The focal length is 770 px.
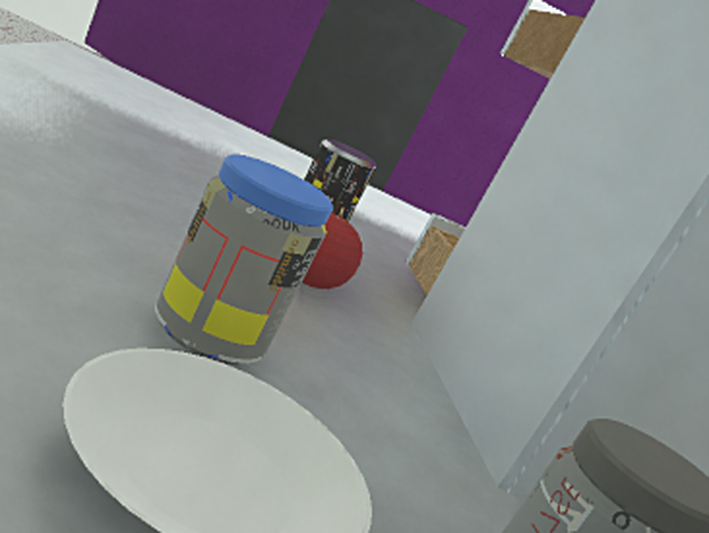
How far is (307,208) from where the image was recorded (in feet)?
1.642

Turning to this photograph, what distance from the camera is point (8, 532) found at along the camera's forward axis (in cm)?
30.5

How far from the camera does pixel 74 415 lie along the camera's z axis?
0.360m

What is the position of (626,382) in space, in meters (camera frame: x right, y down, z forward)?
(0.183, 0.079, 0.545)

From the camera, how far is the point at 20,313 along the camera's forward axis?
0.462 m

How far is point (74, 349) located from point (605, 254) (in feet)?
1.200

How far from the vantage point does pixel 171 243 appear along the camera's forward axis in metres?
0.695

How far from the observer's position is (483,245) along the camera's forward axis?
2.417 ft

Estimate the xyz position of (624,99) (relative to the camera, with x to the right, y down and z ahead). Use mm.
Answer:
(203, -127, 617)

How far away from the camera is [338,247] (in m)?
0.732

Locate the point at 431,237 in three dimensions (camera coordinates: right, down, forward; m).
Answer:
(0.088, -0.034, 0.930)

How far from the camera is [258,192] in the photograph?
491 mm

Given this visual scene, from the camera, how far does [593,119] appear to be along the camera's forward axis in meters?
0.647

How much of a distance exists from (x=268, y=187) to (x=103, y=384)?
0.548ft
